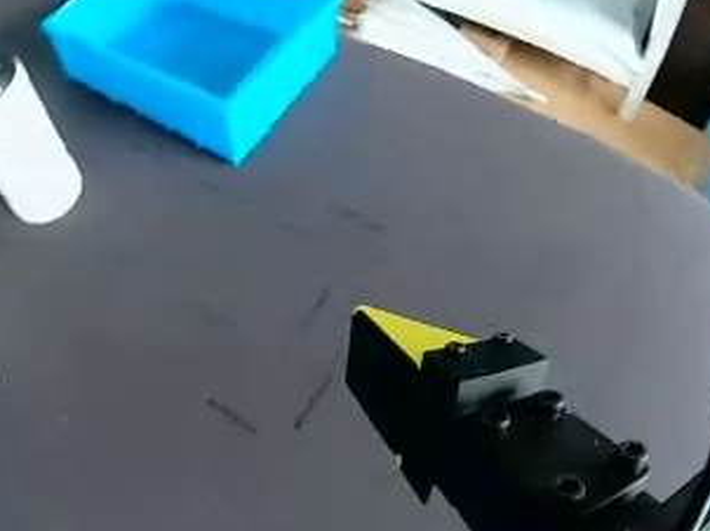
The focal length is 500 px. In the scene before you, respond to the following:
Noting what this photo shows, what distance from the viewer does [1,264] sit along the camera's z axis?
30.8cm

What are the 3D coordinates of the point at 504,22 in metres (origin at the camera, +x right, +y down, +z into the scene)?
(0.524, -0.716, 1.413)

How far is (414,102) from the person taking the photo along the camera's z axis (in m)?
0.41

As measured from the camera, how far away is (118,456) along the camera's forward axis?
26.6 cm

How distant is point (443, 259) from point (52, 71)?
1.366ft

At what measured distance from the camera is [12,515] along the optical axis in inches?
9.20

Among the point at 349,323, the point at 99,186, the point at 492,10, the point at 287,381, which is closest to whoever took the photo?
the point at 287,381

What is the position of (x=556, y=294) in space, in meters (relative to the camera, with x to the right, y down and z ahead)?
(0.148, 0.028, 0.344)

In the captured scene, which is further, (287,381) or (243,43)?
(243,43)

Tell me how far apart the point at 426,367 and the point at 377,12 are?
157.5 cm

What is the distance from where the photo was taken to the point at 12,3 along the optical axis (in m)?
0.47

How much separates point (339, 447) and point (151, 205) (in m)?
0.22

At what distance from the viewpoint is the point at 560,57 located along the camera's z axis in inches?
59.57

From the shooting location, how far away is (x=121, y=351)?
0.30m

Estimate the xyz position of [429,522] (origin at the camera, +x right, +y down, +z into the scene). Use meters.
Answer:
(0.056, 0.156, 0.272)

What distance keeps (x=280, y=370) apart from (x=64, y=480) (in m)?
0.15

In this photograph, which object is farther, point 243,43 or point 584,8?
point 584,8

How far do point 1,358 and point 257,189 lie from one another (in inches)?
8.88

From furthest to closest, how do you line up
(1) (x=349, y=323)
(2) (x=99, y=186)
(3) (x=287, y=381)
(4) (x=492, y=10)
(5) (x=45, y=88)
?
(4) (x=492, y=10)
(5) (x=45, y=88)
(2) (x=99, y=186)
(1) (x=349, y=323)
(3) (x=287, y=381)

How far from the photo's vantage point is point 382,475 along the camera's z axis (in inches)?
11.14

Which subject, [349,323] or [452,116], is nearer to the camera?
[349,323]

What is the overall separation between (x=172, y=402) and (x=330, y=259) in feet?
0.46

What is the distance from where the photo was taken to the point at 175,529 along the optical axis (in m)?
0.25
